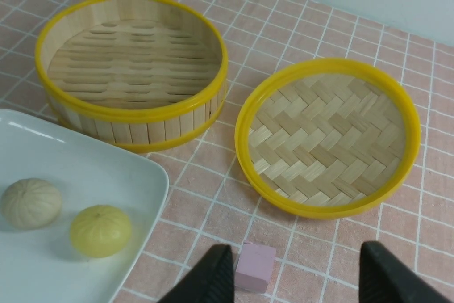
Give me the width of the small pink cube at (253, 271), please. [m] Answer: It measures about 0.034m.
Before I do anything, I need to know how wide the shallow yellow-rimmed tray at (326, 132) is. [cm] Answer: 22.2cm wide.
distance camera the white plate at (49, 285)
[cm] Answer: Depth: 38.4cm.
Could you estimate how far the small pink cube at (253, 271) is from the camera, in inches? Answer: Around 15.4in.
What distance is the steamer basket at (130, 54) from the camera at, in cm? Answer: 55.1cm or so.
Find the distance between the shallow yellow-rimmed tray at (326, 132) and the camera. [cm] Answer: 52.8cm.
